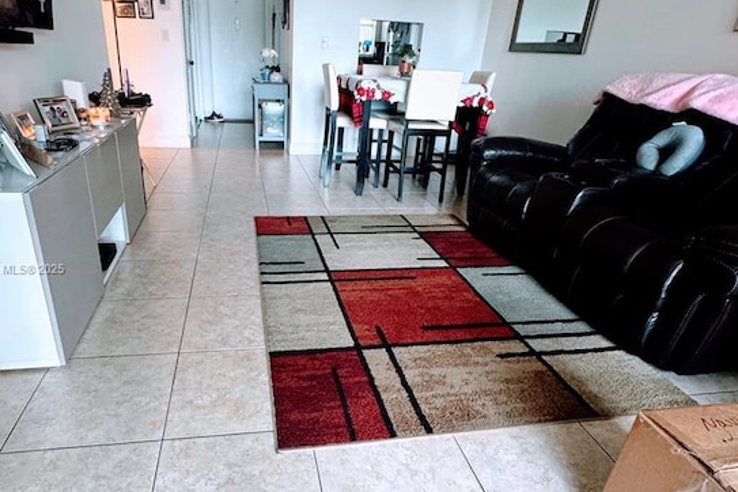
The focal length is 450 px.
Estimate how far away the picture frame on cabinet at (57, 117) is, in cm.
235.9
